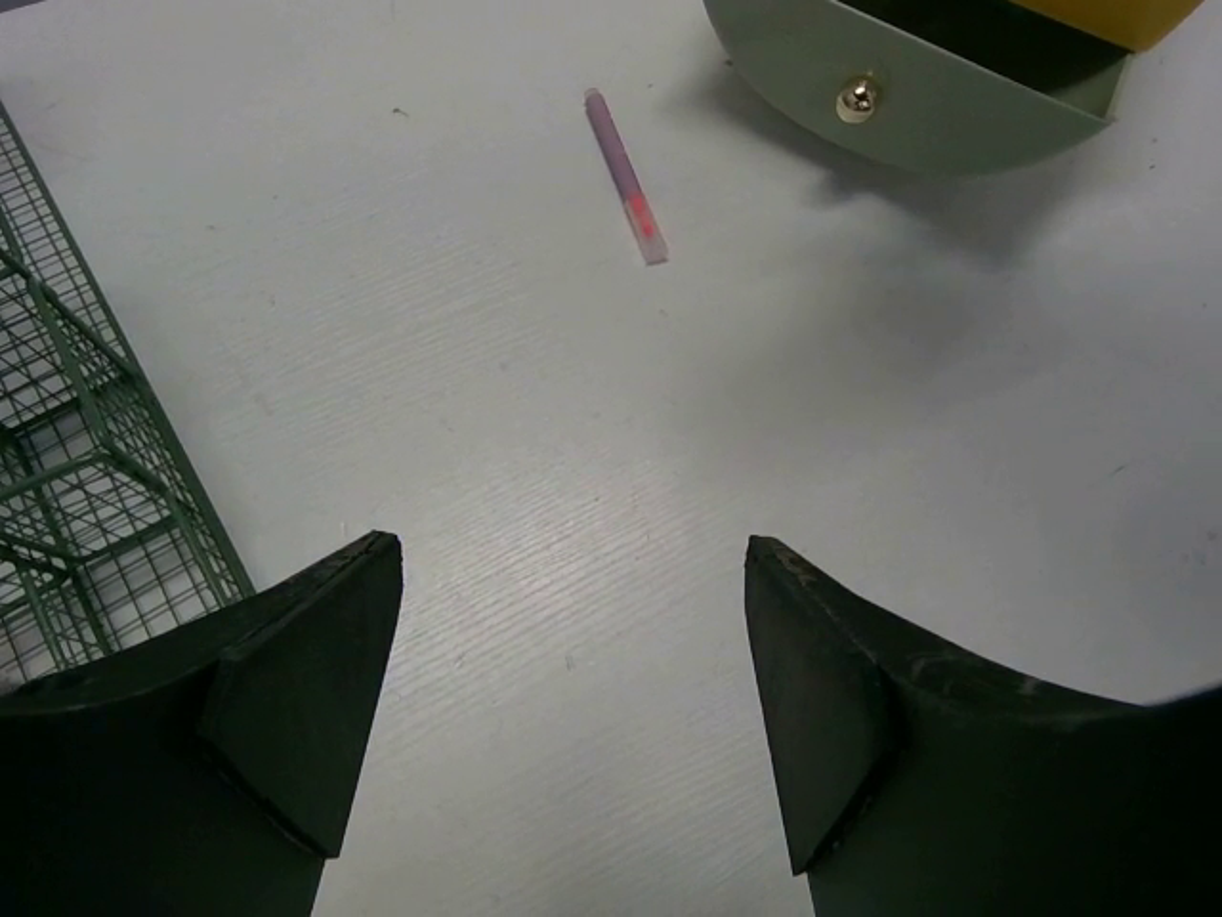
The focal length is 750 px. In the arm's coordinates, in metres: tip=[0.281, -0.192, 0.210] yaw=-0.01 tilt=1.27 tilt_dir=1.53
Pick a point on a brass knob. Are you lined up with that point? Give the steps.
Brass knob: pixel (860, 96)
Where the gripper would land if lowered vertically: (550, 669)
Offset right in the picture: about 0.148 m
Offset up in the picture: about 0.274 m
Picture right, in the arm's axes = (cos(yaw), sin(yaw)) = (cos(-0.01), sin(-0.01)) = (1.000, -0.010)
Picture up, in the arm's axes = (-sin(yaw), cos(yaw)) = (0.010, 1.000)
Move = offset right * picture right + offset up * picture up = 0.148 * (1.000, -0.010) + 0.274 * (0.010, 1.000) = (0.151, 0.273) m
New position = tip + move = (0.281, -0.192) + (0.151, 0.273) = (0.432, 0.081) m
Distance to move = sqrt(0.151^2 + 0.273^2) = 0.312 m
Lined up (within 0.02 m)? 0.312 >= 0.02, so no
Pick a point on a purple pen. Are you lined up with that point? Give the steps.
Purple pen: pixel (634, 199)
Where the gripper would land if lowered vertically: (550, 669)
Offset right in the picture: about 0.040 m
Offset up in the picture: about 0.256 m
Picture right, in the arm's axes = (cos(yaw), sin(yaw)) = (cos(-0.01), sin(-0.01)) = (1.000, -0.010)
Picture up, in the arm's axes = (-sin(yaw), cos(yaw)) = (0.010, 1.000)
Move = offset right * picture right + offset up * picture up = 0.040 * (1.000, -0.010) + 0.256 * (0.010, 1.000) = (0.043, 0.256) m
New position = tip + move = (0.281, -0.192) + (0.043, 0.256) = (0.324, 0.064) m
Distance to move = sqrt(0.043^2 + 0.256^2) = 0.260 m
Lined up (within 0.02 m)? 0.260 >= 0.02, so no
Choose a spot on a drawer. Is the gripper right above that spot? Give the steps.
Drawer: pixel (982, 86)
Where the gripper would land if lowered vertically: (550, 669)
Offset right in the picture: about 0.196 m
Offset up in the picture: about 0.260 m
Picture right, in the arm's axes = (cos(yaw), sin(yaw)) = (cos(-0.01), sin(-0.01)) = (1.000, -0.010)
Picture up, in the arm's axes = (-sin(yaw), cos(yaw)) = (0.010, 1.000)
Move = offset right * picture right + offset up * picture up = 0.196 * (1.000, -0.010) + 0.260 * (0.010, 1.000) = (0.199, 0.258) m
New position = tip + move = (0.281, -0.192) + (0.199, 0.258) = (0.480, 0.066) m
Distance to move = sqrt(0.199^2 + 0.258^2) = 0.326 m
Lined up (within 0.02 m)? 0.326 >= 0.02, so no
